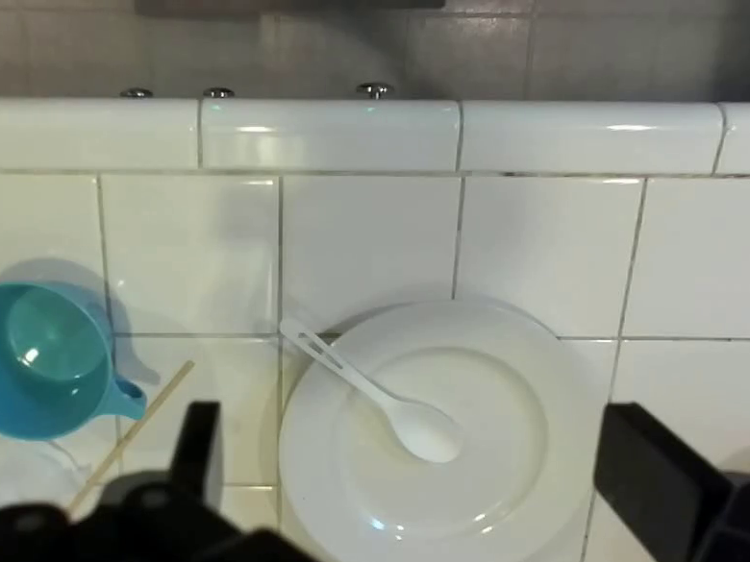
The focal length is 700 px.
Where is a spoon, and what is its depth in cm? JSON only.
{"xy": [424, 429], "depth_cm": 47.9}
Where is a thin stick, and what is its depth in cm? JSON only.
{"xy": [159, 402], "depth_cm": 48.2}
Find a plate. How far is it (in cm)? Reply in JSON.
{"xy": [491, 542], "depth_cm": 50.1}
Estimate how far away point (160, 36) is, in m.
1.075
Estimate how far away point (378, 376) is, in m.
0.464
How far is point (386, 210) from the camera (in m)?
0.437
